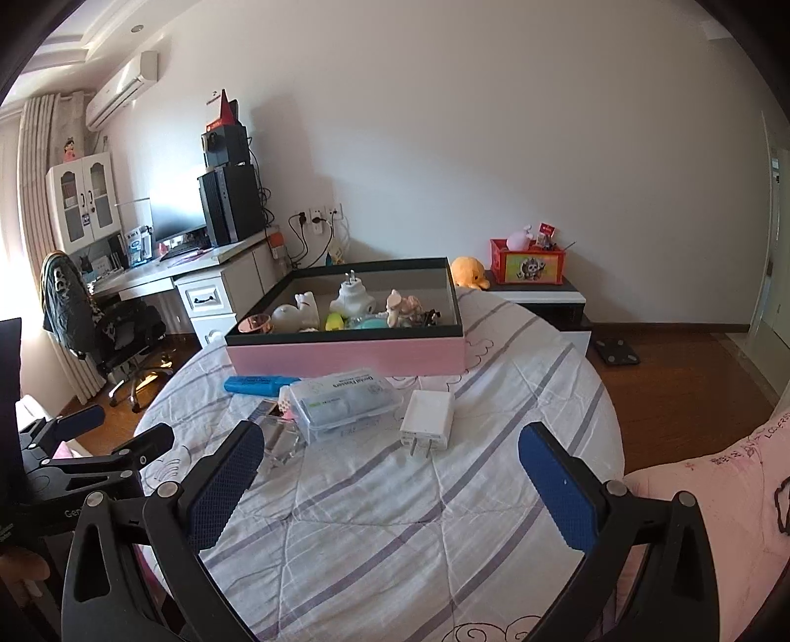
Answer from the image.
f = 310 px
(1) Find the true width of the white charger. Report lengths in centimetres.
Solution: 4.0
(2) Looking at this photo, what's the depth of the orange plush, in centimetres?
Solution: 120.7
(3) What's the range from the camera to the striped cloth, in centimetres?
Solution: 17.1
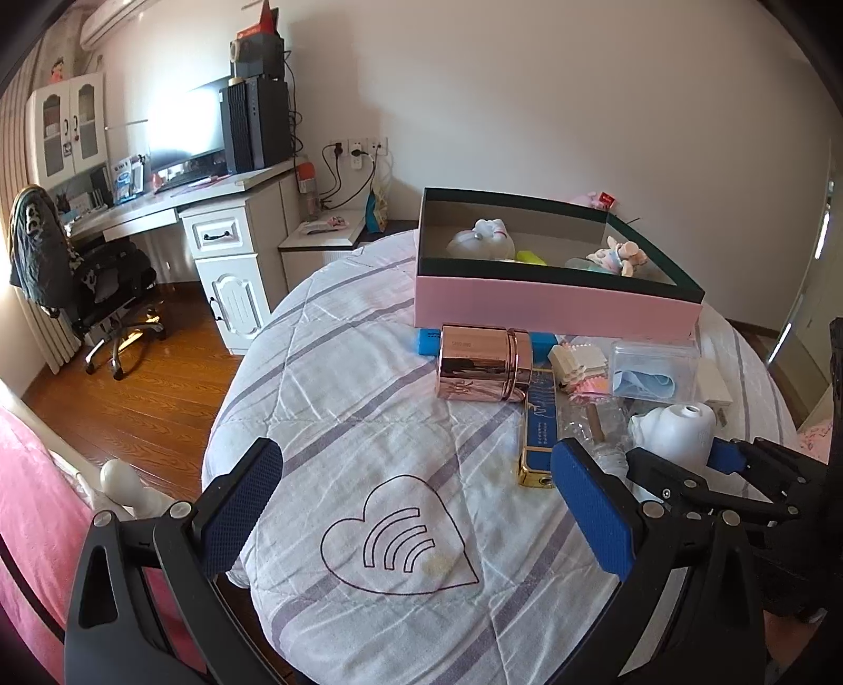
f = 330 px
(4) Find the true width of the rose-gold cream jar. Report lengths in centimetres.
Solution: 5.2
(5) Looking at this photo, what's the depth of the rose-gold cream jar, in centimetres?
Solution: 17.2
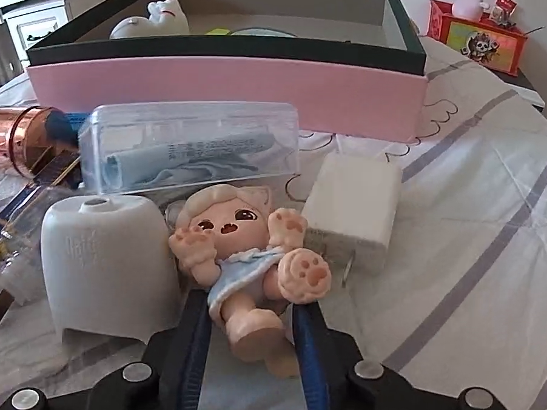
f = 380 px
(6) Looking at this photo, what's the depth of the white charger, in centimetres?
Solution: 15.2
